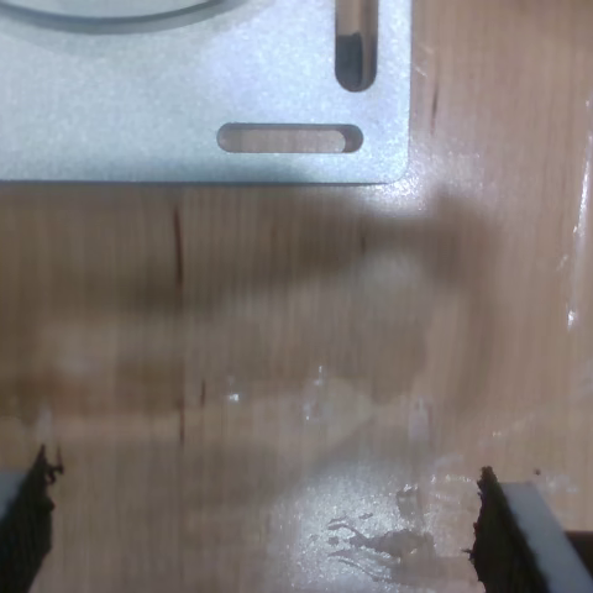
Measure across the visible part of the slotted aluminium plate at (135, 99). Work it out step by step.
Physical span ≈ 2.9 cm
Edges: (137, 35), (137, 179)
Span in the image = 179 - 35 = 144 px
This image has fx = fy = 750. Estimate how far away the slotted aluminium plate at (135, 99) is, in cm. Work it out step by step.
Distance from the camera = focal length × physical span / span in the image = 750 × 2.9 / 144 = 15.1 cm
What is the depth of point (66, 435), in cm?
17.1
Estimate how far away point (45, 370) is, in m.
0.169
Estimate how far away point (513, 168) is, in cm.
17.5
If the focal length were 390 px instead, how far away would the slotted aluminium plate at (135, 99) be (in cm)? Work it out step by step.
Distance from the camera = focal length × physical span / span in the image = 390 × 2.9 / 144 = 7.9 cm
